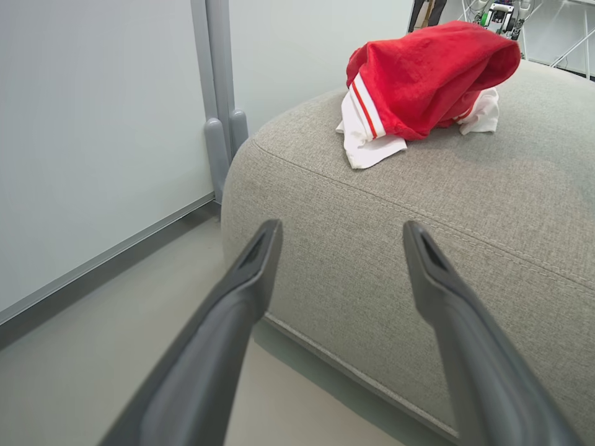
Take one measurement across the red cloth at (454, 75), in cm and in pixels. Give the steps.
True size ≈ 13.6 cm
Opposite edges: (359, 99), (520, 59)
Apparent size = √((520 - 359)² + (99 - 59)²) = 166 px
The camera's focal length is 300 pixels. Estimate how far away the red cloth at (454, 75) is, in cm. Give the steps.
Distance from the camera = focal length × true size / apparent size = 300 × 13.6 / 166 = 24.6 cm
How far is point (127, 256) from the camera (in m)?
0.58
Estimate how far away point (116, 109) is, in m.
0.42
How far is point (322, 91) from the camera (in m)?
0.88
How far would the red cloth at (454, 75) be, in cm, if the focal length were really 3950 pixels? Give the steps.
Distance from the camera = focal length × true size / apparent size = 3950 × 13.6 / 166 = 323.6 cm
